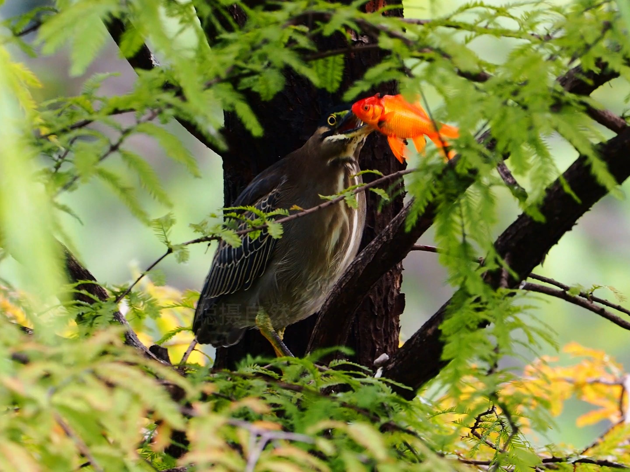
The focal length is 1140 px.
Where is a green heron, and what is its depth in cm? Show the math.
Position in the image: (300, 248)
Edge pixels: (221, 346), (358, 121)
Size in pixels = √((358 - 221)² + (346 - 121)²) = 263 px
Physical size ≈ 38.1 cm
Depth = focal length · physical size / size in pixels = 1140 · 38.1 / 263 = 165.1 cm
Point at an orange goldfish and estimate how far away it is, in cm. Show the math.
Position in the image: (402, 123)
Edge pixels: (355, 103), (455, 151)
Size in pixels = √((455 - 355)² + (151 - 103)²) = 111 px
Physical size ≈ 13.9 cm
Depth = focal length · physical size / size in pixels = 1140 · 13.9 / 111 = 142.8 cm
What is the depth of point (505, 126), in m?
0.920
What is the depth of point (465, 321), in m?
0.977
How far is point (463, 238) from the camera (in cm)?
97.7
